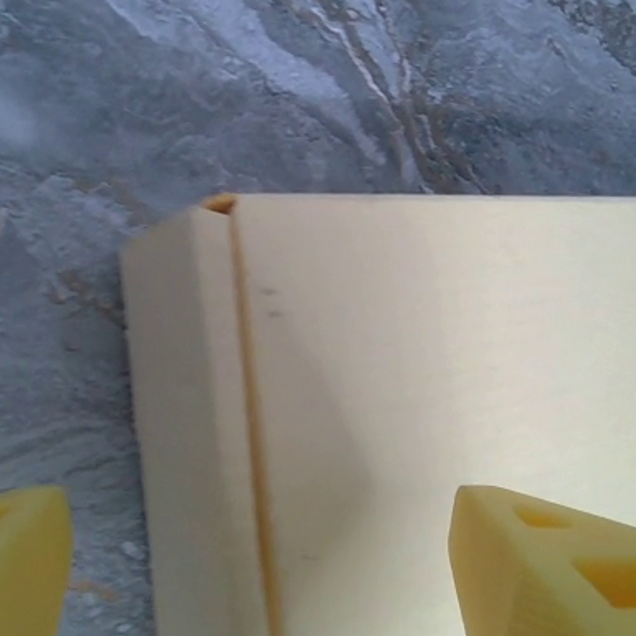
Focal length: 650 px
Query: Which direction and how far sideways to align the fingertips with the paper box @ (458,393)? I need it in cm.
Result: Something like 3.5 centimetres to the right.
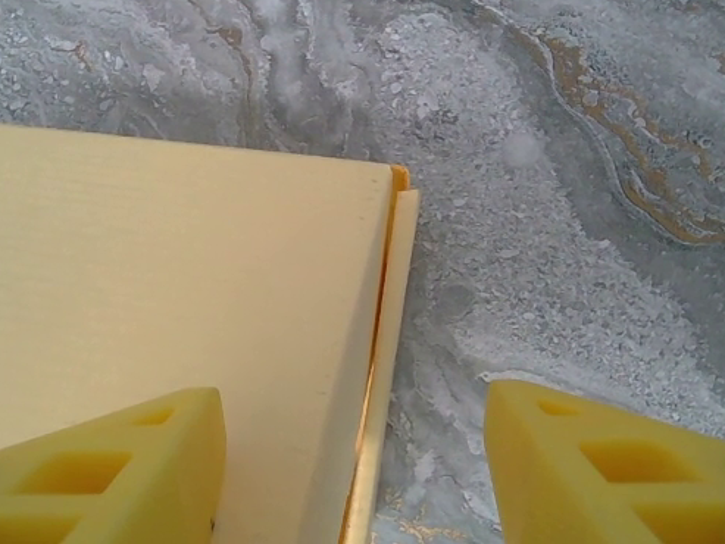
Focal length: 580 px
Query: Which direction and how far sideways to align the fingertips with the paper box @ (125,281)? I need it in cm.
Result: Something like 5.1 centimetres to the left.
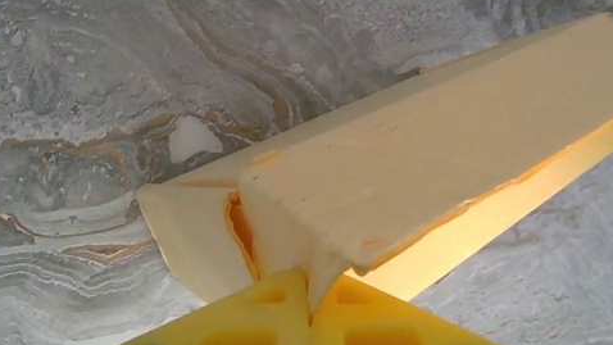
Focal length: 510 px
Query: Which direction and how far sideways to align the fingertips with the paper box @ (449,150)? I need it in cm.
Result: Something like 3.0 centimetres to the right.
